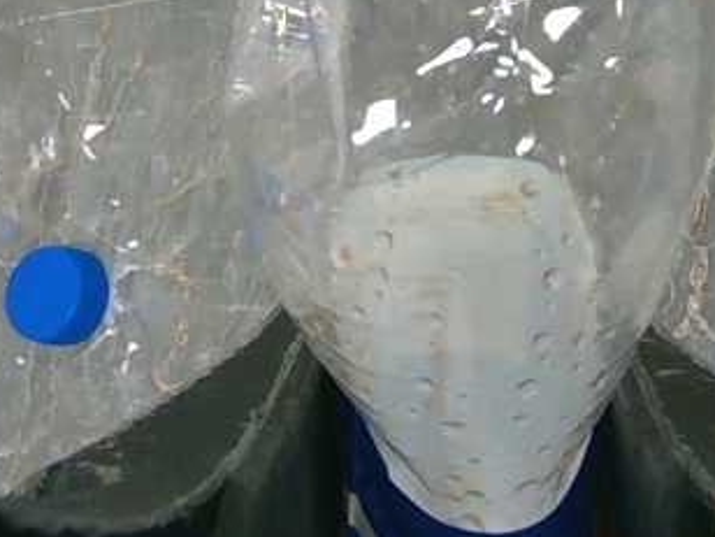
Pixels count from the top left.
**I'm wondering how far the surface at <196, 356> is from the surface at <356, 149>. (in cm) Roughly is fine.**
23 centimetres

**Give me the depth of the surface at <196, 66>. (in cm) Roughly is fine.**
32 centimetres

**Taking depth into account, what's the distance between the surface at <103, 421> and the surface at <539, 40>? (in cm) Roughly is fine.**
26 centimetres

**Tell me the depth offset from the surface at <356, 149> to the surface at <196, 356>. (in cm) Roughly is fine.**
22 centimetres

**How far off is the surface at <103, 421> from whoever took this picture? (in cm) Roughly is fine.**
32 centimetres

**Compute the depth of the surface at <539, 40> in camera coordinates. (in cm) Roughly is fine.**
8 centimetres

